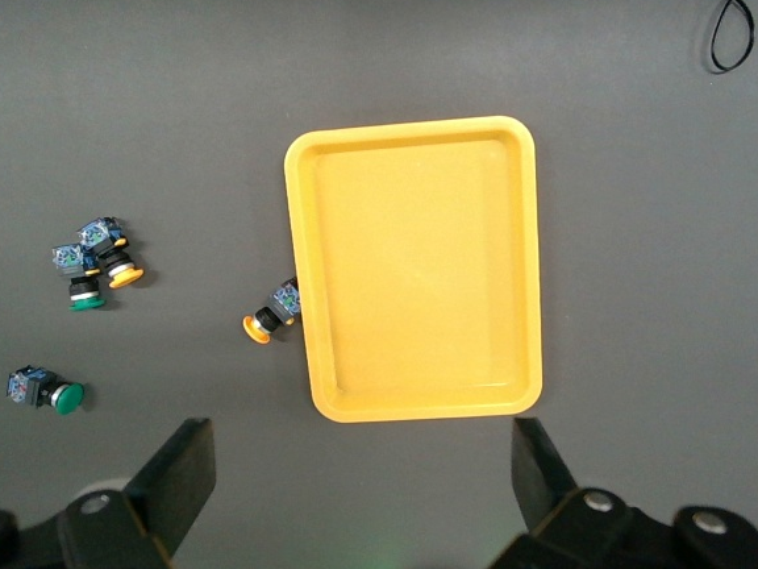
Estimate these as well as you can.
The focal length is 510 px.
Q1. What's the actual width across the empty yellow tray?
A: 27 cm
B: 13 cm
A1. A

